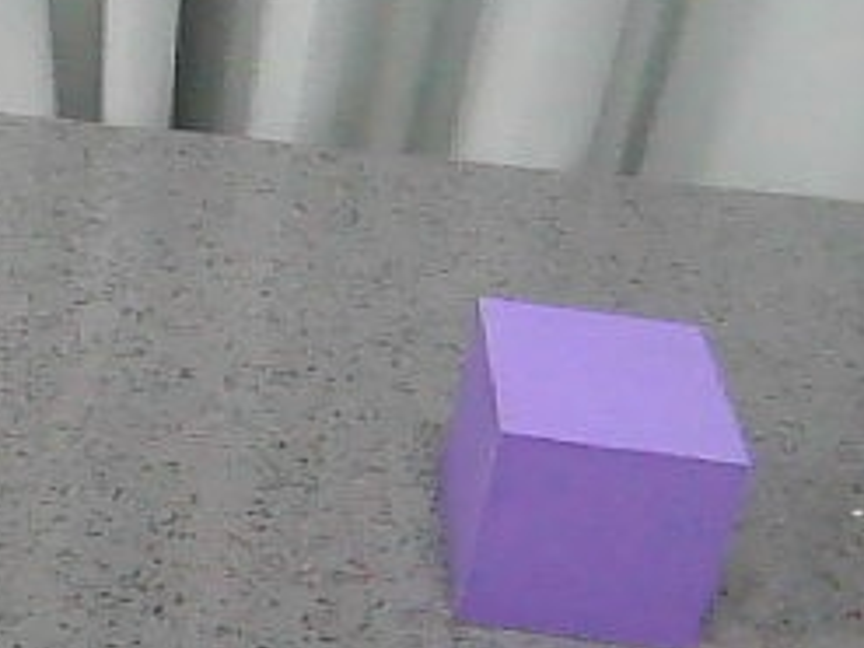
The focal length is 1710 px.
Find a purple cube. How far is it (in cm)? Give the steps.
Pixel: (596, 457)
Endpoints: (574, 635), (616, 316)
Apparent size = √((616 - 574)² + (635 - 316)²) = 322 px
Real size ≈ 8.2 cm
Depth = focal length · real size / apparent size = 1710 · 8.2 / 322 = 43.5 cm
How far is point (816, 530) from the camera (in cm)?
48.3
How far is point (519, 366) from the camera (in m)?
0.430
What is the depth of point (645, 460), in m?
0.404
